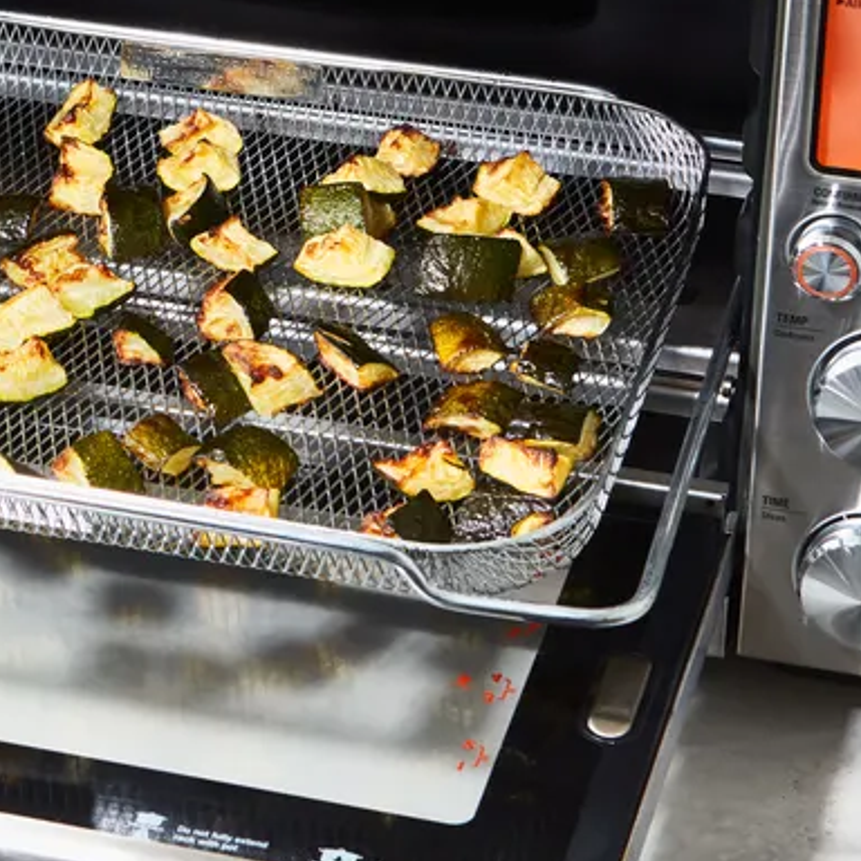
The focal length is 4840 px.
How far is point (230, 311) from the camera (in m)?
1.641
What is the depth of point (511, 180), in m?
1.676
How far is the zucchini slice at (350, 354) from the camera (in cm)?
162.0
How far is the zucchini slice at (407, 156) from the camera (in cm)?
169.6
